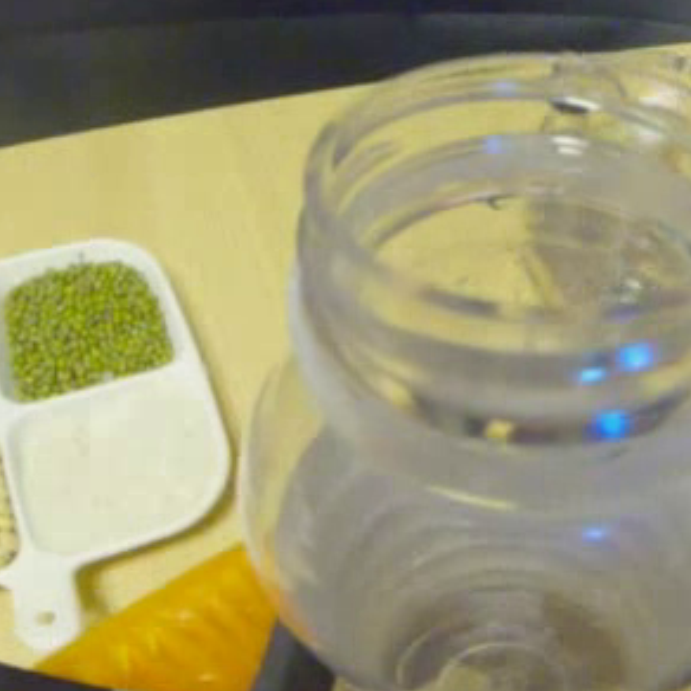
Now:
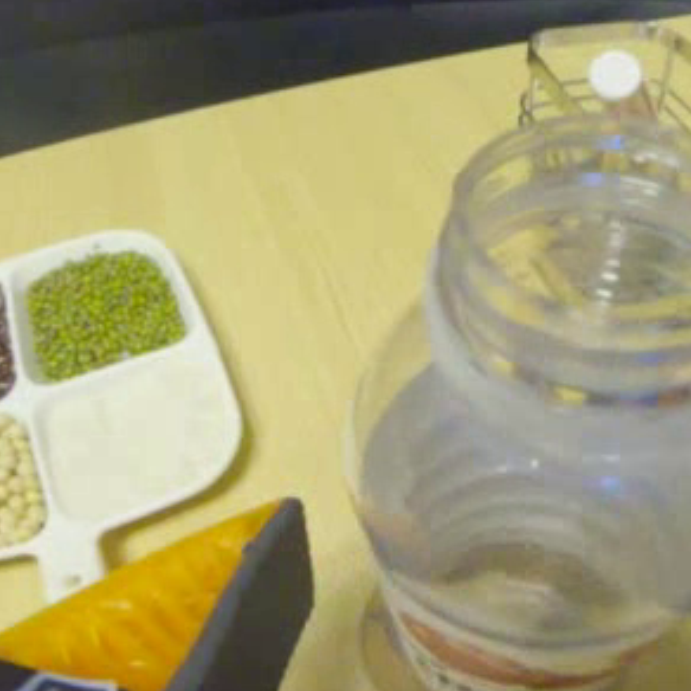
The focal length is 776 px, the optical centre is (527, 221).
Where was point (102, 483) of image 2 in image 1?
[79, 514]
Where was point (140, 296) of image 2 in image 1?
[126, 313]
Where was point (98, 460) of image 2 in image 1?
[74, 488]
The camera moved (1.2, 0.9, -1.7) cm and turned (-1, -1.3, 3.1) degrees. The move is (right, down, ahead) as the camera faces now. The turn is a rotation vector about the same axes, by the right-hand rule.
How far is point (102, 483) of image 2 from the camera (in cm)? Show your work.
In image 1: (79, 514)
Lens distortion: too large to triangulate
Depth by eye ≈ 22.4 cm
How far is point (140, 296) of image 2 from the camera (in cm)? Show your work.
In image 1: (126, 313)
Lens distortion: too large to triangulate
Depth by eye ≈ 29.1 cm
